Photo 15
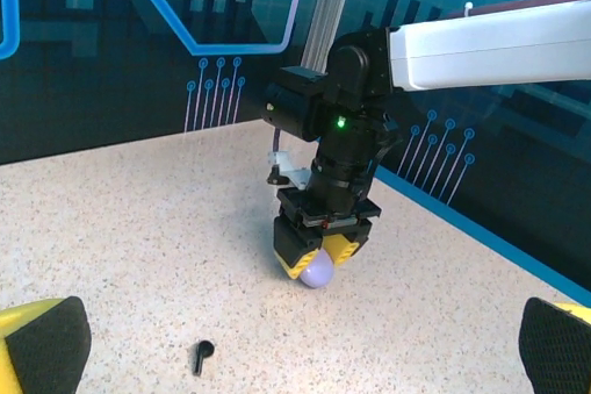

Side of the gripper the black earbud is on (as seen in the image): left
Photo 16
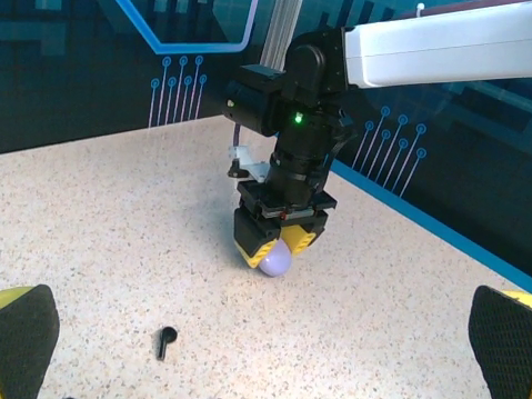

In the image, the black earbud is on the left.
